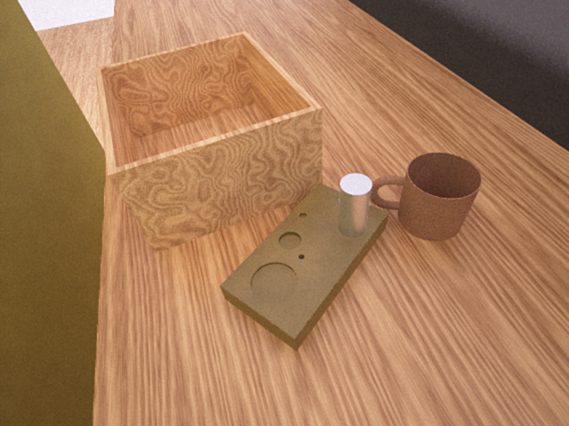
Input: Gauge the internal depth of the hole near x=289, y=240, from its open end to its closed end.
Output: 0.005 metres
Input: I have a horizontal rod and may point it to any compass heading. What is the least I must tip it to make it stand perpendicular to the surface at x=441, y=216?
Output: 1 deg
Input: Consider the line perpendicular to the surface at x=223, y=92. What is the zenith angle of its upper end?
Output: 90 deg
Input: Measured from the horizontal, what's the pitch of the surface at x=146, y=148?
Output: 0 deg
